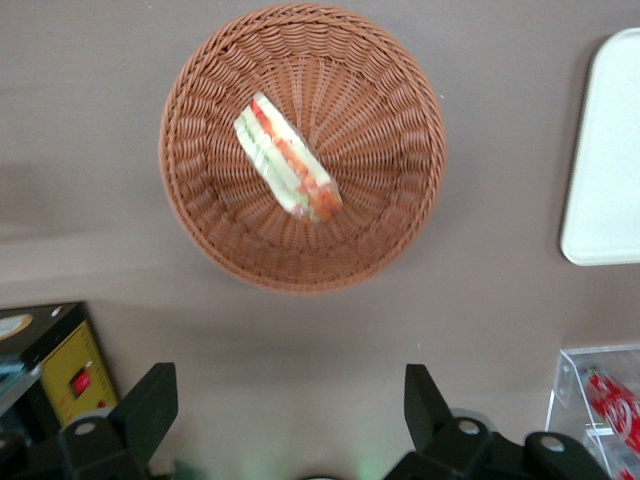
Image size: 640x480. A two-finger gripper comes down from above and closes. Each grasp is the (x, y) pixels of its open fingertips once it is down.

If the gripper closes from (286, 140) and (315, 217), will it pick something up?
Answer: No

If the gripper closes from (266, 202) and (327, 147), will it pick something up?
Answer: Yes

